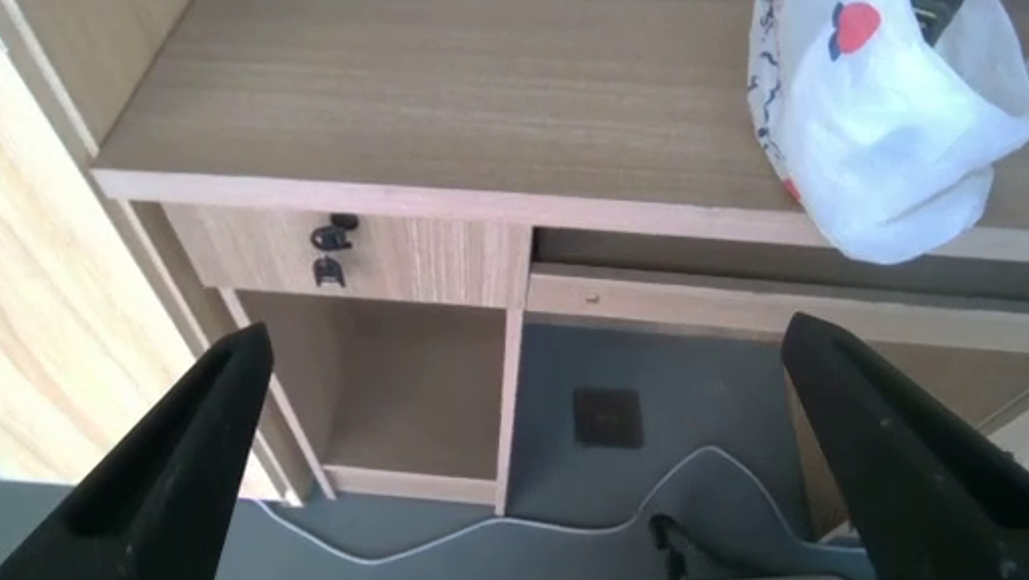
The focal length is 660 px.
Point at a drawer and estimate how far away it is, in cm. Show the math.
Pixel: (416, 259)
Edges: (185, 246), (529, 267)
Apparent size = sqrt((529 - 185)^2 + (267 - 246)^2) = 345 px
Physical size ≈ 27.3 cm
Depth = focal length * physical size / apparent size = 660 * 27.3 / 345 = 52.2 cm
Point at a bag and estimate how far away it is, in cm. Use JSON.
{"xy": [889, 115], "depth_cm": 33.5}
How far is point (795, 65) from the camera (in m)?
0.374
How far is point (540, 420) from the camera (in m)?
1.085
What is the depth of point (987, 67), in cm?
44.7
